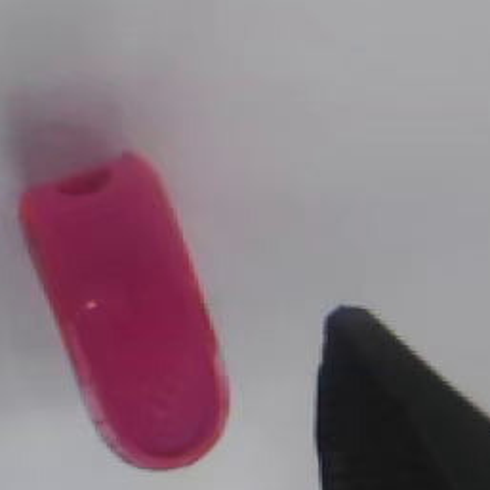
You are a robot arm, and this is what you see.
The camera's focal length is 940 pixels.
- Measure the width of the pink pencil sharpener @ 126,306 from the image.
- 1.9 centimetres
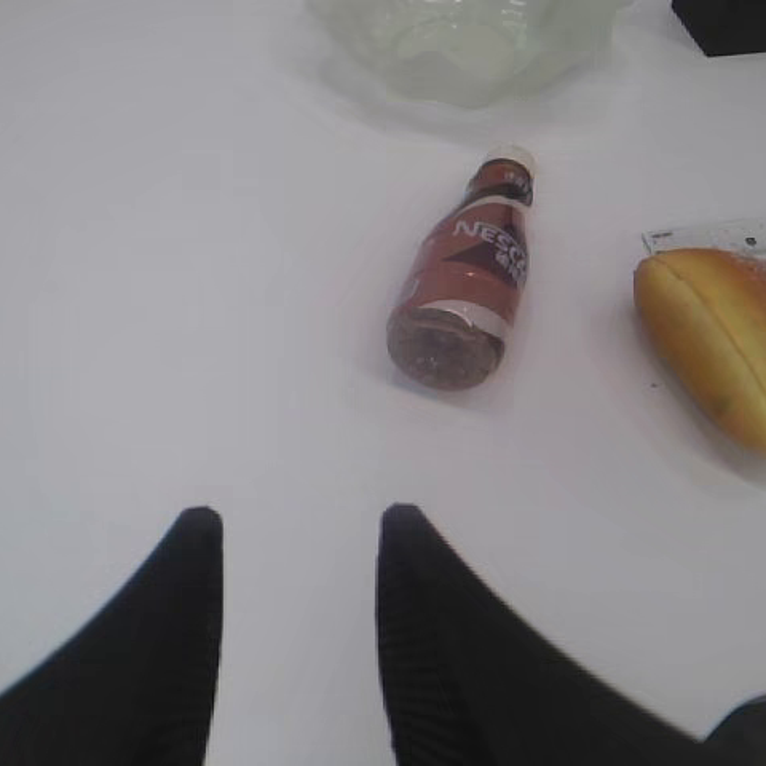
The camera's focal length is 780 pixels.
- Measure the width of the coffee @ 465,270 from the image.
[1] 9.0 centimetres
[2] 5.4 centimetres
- 2
